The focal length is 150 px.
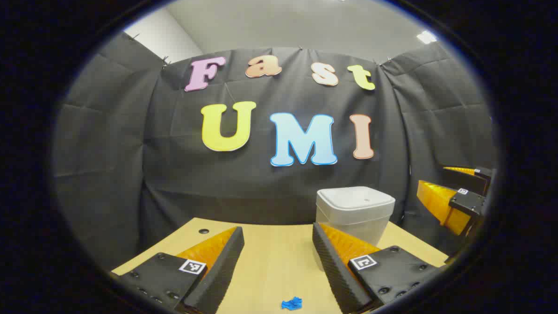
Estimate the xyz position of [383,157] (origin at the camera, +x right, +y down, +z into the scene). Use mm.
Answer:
(795, -1, 930)

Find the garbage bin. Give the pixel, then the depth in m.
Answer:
[354, 213], 0.348 m

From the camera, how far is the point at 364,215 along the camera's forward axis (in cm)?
34.7

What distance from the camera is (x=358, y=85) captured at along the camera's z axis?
98.1cm

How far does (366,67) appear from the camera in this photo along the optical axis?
102.8 centimetres

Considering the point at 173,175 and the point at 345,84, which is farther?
the point at 345,84

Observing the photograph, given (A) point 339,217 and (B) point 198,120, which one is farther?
(B) point 198,120

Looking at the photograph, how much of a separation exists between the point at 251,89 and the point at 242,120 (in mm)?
282

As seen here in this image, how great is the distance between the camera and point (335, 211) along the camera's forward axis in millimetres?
366

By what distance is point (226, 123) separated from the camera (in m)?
0.896

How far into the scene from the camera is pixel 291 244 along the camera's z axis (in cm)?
60.9

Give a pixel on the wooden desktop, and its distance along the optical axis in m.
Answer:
(274, 255), 0.512 m

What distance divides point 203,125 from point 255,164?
1.504 feet

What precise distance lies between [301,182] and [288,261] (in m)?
0.514

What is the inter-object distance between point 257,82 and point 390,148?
115.5 cm

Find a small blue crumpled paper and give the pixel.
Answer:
(292, 303)

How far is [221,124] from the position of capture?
2.930 feet

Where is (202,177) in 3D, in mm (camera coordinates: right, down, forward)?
(-484, 144, 852)

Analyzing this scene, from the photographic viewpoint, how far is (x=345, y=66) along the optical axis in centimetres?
101.5

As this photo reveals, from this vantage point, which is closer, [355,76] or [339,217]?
[339,217]
